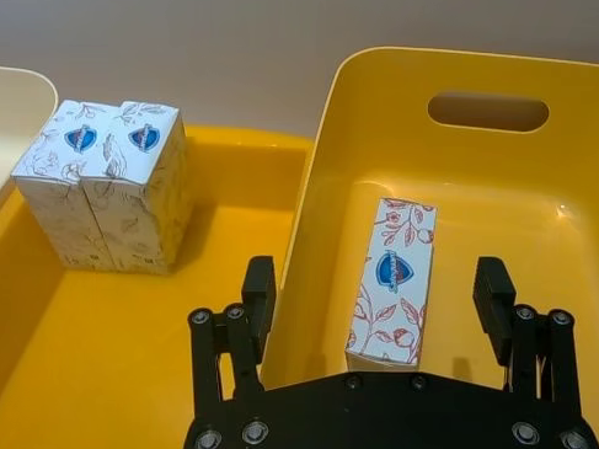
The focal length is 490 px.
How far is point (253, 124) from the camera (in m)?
0.388
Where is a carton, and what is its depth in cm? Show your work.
Pixel: (389, 314)
Edge pixels: (360, 282), (427, 292)
Size in pixels = sqrt((427 - 360)**2 + (292 - 282)**2) = 68 px
True size ~ 3.5 cm
Depth = focal length * true size / size in pixels = 490 * 3.5 / 68 = 25.2 cm
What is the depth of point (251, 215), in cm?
35.5
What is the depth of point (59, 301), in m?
0.307
